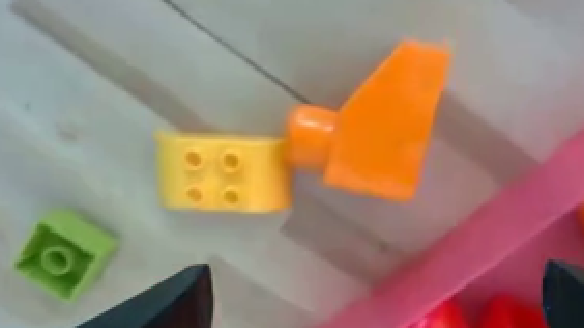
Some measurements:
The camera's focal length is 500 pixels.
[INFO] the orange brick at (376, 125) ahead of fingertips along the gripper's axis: 10.3 cm.
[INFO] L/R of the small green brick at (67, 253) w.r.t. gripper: Left.
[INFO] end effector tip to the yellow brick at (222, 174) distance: 12.9 cm.
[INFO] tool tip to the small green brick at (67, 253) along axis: 11.1 cm.
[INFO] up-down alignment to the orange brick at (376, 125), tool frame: Up 1.5 cm.
